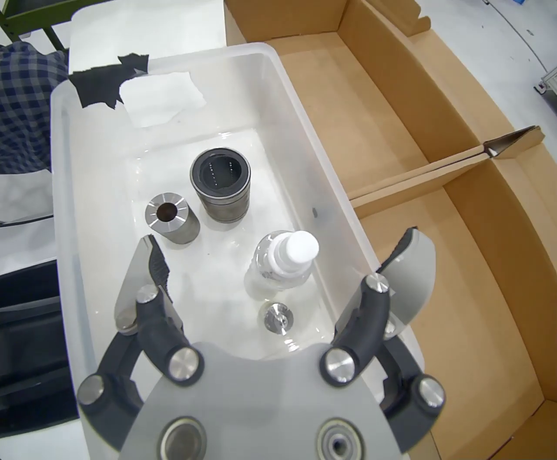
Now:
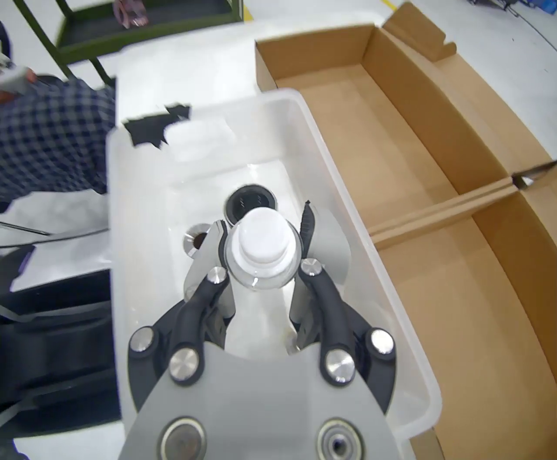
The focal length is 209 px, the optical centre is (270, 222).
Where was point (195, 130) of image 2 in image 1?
[156, 87]
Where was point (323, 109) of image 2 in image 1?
[299, 77]
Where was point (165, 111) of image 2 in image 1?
[117, 62]
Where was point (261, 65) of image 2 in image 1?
[230, 22]
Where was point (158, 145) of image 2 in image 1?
[113, 106]
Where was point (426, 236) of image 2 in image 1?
[400, 206]
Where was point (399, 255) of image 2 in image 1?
[375, 224]
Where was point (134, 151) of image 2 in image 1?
[84, 112]
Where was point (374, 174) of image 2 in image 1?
[350, 145]
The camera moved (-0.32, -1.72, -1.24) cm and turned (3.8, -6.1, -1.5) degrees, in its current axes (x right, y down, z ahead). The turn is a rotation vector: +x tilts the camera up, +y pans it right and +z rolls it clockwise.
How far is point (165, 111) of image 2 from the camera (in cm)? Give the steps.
Match in image 1: (117, 62)
Lens distortion: too large to triangulate
Estimated depth: about 19.8 cm
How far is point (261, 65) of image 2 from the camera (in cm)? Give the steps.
Match in image 1: (230, 22)
Lens distortion: too large to triangulate
Estimated depth: about 30.1 cm
